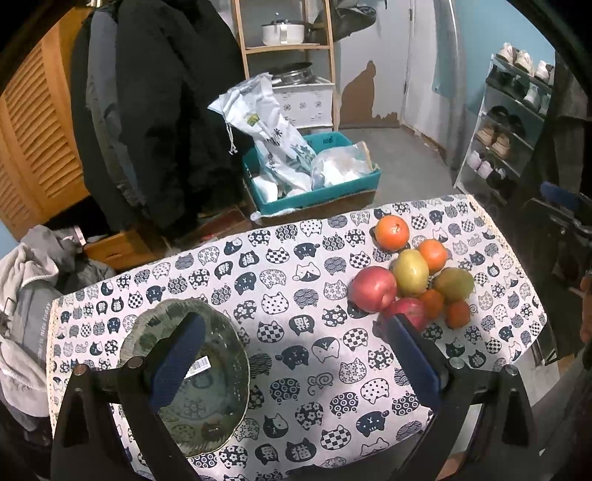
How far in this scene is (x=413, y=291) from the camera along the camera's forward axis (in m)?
0.322

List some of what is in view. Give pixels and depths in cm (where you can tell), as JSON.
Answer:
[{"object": "glass bowl", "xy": [222, 422]}, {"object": "cat-print cloth", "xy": [296, 289], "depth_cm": 36.2}]

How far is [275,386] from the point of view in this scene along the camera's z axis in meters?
0.257

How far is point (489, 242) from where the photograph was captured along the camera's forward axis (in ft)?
1.261

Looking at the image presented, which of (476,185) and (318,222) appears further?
(476,185)

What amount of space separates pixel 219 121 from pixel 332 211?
0.386 m

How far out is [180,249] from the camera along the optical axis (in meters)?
0.818

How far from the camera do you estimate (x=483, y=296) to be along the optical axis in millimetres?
332

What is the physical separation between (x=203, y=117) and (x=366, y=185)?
18.56 inches

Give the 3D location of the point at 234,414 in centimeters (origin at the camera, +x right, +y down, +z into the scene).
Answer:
(-7.9, 21.9, 23.6)

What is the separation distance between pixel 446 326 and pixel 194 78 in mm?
751

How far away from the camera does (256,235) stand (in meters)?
0.418

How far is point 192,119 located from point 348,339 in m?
0.597

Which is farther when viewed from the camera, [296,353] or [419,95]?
[419,95]

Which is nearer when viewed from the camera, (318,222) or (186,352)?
(186,352)

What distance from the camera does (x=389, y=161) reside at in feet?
4.161

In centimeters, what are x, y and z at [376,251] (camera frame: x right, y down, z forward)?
(15.8, 0.3, 41.5)

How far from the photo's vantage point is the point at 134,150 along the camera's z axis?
0.388 metres
